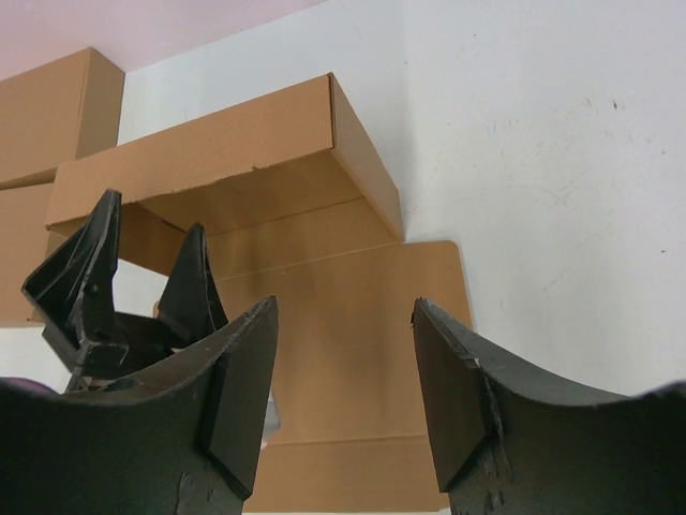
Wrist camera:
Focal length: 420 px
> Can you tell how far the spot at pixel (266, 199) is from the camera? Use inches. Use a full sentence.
The camera sees the spot at pixel (266, 199) at a depth of 17 inches.
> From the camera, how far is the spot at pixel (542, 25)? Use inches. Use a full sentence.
From where the picture was taken, the spot at pixel (542, 25) is about 17 inches away.
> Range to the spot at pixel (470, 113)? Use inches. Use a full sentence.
The spot at pixel (470, 113) sits 17 inches from the camera.
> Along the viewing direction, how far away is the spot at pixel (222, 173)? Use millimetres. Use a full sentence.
Along the camera's viewing axis, the spot at pixel (222, 173) is 288 millimetres out.
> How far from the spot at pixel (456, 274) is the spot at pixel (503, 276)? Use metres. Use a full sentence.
Taking depth into account, the spot at pixel (503, 276) and the spot at pixel (456, 274) are 0.04 metres apart.
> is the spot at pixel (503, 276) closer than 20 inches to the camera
yes
